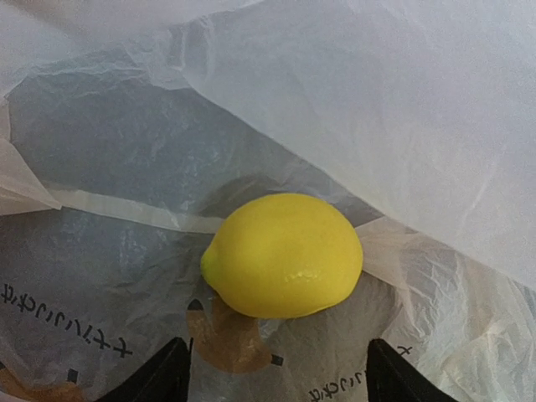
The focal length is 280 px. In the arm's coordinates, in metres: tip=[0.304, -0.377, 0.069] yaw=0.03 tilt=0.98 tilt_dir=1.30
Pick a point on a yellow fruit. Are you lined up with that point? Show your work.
Yellow fruit: pixel (287, 280)
Going straight down, the gripper lands at: (235, 352)
Error right in the picture ≈ 0.003 m
Error up in the picture ≈ 0.029 m
Picture right, in the arm's axes = (cos(yaw), sin(yaw)) = (cos(0.03), sin(0.03)) = (1.000, 0.030)
Picture up, in the arm's axes = (-sin(yaw), cos(yaw)) = (-0.030, 1.000)
Move = error right * picture right + error up * picture up = 0.003 * (1.000, 0.030) + 0.029 * (-0.030, 1.000) = (0.002, 0.029) m
Goal = tip + move = (0.304, -0.377) + (0.002, 0.029) = (0.306, -0.348) m
Length of the move = sqrt(0.002^2 + 0.029^2) = 0.029 m
Lined up (within 0.02 m)? 0.029 >= 0.02, so no
